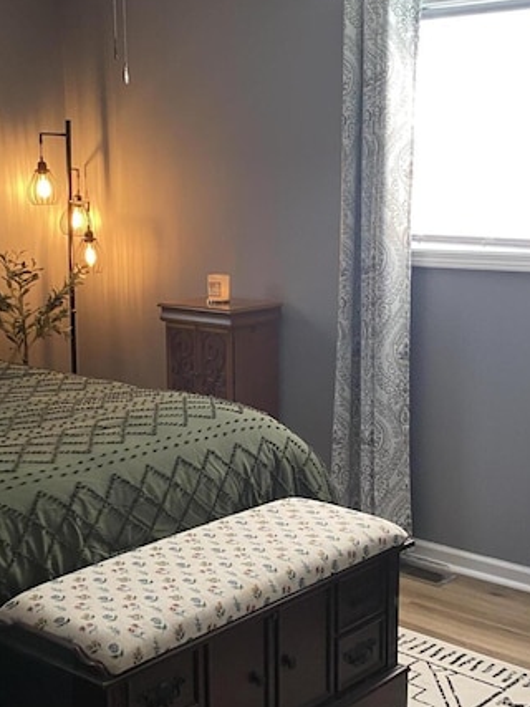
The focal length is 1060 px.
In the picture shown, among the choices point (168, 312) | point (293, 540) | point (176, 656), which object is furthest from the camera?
point (168, 312)

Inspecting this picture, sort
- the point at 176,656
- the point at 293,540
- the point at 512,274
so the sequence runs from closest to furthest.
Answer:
the point at 176,656 → the point at 293,540 → the point at 512,274

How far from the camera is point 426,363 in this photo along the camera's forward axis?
406 centimetres

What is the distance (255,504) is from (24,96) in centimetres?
293

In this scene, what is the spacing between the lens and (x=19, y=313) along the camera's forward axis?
506 centimetres

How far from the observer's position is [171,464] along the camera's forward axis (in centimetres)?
279

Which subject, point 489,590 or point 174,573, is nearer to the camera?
point 174,573

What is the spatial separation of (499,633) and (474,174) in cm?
164

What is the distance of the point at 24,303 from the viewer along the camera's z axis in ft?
17.0

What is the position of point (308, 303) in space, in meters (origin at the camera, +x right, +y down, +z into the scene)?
(0.18, -0.20, 4.43)

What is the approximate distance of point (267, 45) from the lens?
4437mm

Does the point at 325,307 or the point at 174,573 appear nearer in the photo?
the point at 174,573

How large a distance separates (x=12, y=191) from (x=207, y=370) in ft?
4.82

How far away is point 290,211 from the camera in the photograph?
4.44m

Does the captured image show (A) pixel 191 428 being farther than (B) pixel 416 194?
No

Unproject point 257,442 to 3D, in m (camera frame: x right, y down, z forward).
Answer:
(-0.02, 0.26, 3.05)

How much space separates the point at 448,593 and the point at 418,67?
6.35 feet

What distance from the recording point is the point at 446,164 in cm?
400

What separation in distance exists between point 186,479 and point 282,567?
0.46m

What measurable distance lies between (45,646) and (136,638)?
0.72 ft

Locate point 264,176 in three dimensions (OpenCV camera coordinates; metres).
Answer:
(-0.01, -0.74, 4.52)

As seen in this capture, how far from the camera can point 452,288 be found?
397 centimetres

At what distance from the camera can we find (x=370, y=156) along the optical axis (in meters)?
3.98
